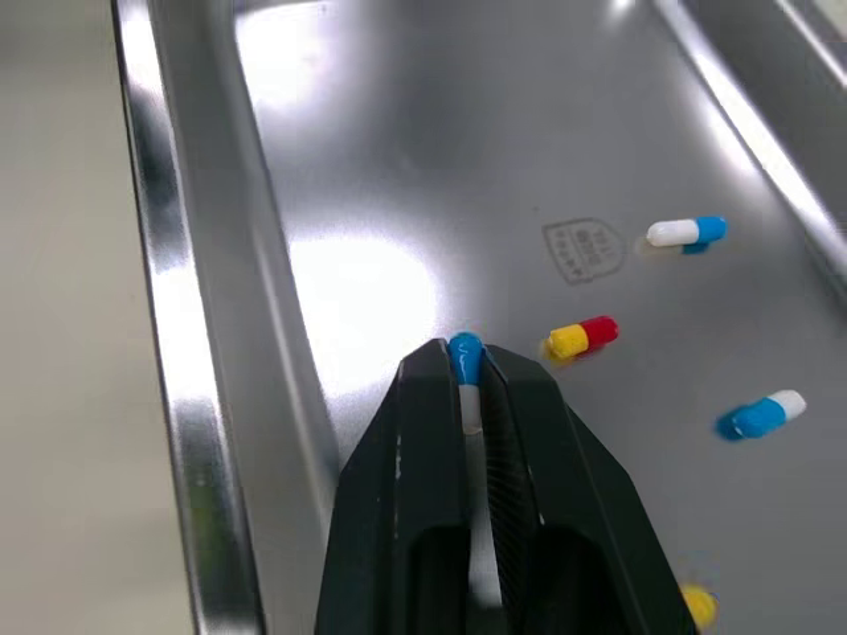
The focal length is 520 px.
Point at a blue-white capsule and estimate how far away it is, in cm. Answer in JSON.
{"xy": [704, 230], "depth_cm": 15.1}
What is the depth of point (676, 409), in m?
0.14
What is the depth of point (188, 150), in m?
0.13
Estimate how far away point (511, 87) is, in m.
0.17
